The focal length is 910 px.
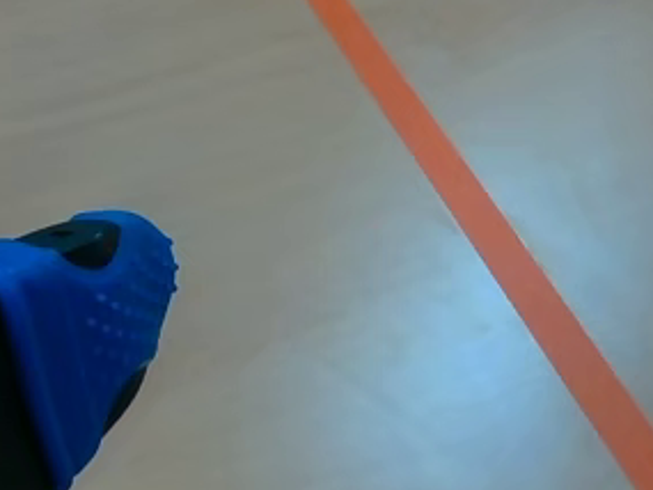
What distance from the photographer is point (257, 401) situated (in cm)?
34.5

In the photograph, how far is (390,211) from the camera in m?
0.392

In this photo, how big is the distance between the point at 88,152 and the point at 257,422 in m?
0.159

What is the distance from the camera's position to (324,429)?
1.103ft

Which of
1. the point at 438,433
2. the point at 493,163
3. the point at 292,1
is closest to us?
the point at 438,433

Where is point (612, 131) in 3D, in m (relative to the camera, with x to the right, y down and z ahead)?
(0.135, -0.053, 0.410)

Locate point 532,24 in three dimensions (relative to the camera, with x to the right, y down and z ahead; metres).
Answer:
(0.107, -0.116, 0.457)

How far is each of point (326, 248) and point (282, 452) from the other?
0.091 metres

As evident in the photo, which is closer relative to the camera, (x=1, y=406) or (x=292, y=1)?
(x=1, y=406)

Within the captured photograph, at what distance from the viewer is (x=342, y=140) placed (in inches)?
16.46

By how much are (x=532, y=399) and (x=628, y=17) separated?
0.231 metres

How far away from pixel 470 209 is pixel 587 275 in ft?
0.193

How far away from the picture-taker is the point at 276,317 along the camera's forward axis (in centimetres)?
36.6

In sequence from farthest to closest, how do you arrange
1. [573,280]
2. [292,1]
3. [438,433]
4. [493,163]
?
[292,1], [493,163], [573,280], [438,433]

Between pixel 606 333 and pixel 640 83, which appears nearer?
pixel 606 333

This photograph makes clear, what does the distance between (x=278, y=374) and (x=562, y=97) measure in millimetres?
193

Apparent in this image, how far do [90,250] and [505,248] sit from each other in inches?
11.51

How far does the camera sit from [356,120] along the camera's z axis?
16.75 inches

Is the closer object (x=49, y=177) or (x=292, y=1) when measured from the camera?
(x=49, y=177)

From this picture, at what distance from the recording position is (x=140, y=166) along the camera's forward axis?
1.371ft

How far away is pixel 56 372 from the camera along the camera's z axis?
97mm

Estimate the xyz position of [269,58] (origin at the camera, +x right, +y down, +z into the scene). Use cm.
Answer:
(-2.8, -9.3, 45.4)

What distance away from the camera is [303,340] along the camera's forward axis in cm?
35.8
